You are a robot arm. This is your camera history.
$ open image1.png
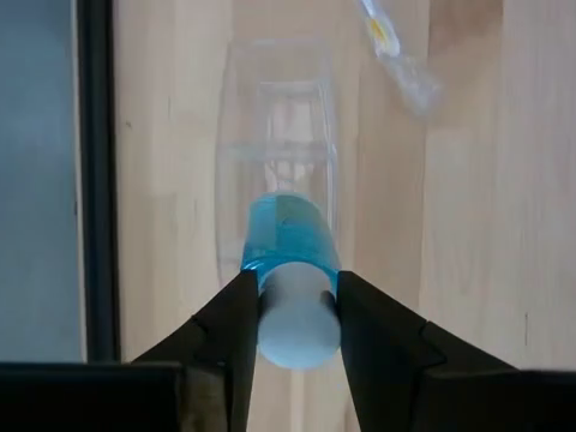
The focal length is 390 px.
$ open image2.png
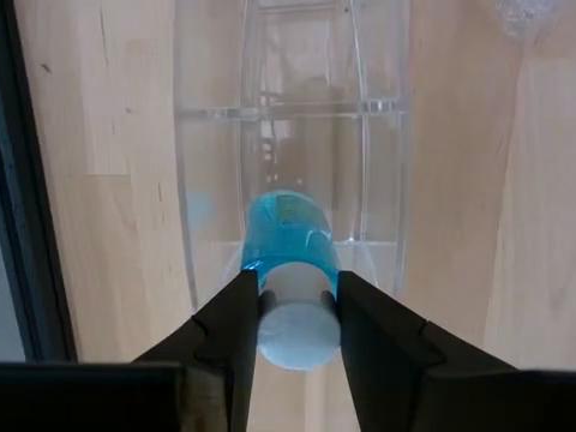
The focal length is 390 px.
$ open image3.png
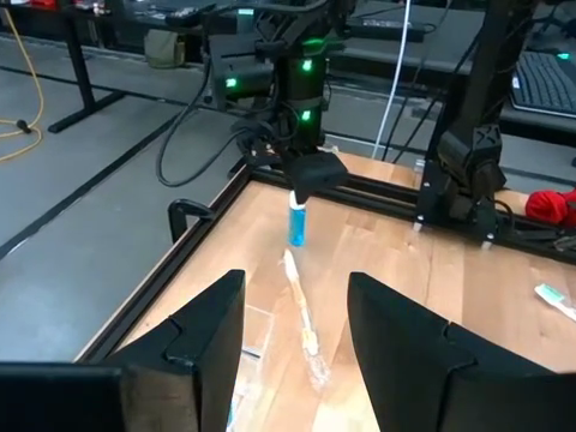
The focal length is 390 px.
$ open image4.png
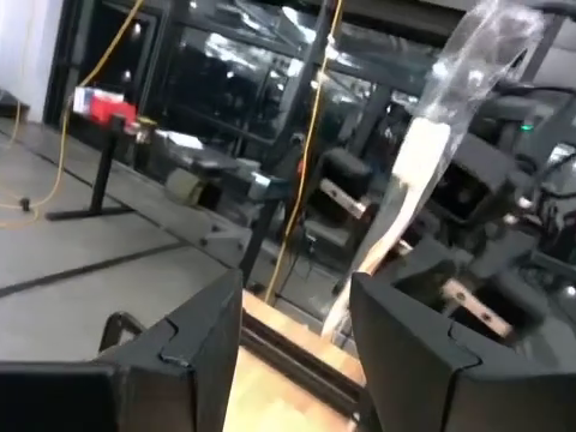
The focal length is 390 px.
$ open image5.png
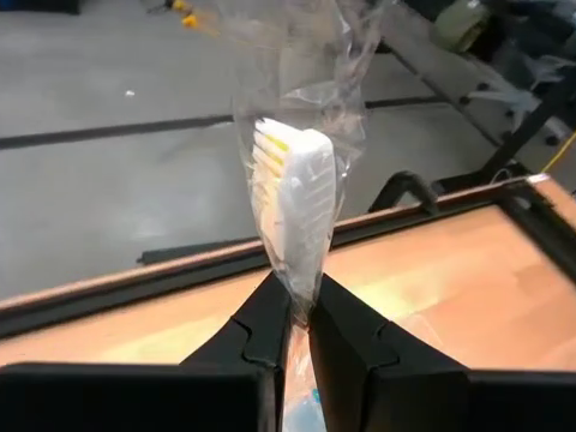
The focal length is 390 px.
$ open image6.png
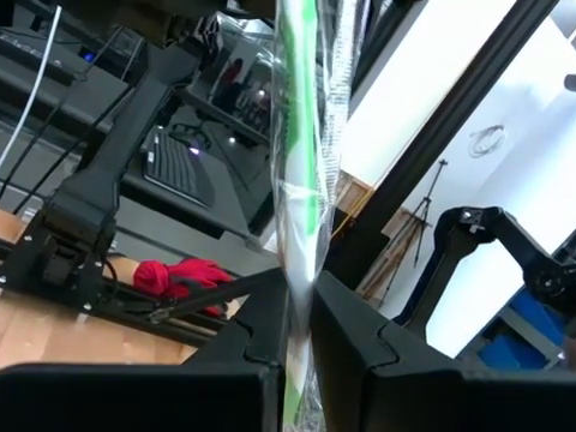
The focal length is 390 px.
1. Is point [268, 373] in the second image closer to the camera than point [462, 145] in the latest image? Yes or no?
Yes
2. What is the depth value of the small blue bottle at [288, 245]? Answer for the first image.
12.1 cm
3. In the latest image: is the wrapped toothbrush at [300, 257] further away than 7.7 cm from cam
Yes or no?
Yes
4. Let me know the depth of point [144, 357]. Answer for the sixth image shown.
52.2 cm
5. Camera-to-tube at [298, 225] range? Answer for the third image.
59.0 cm
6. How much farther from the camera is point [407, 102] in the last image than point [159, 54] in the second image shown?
333.9 cm
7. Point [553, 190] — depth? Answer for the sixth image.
272.1 cm
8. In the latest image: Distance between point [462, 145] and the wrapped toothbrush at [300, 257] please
392.8 cm
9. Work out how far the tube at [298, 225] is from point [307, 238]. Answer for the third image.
4.7 cm
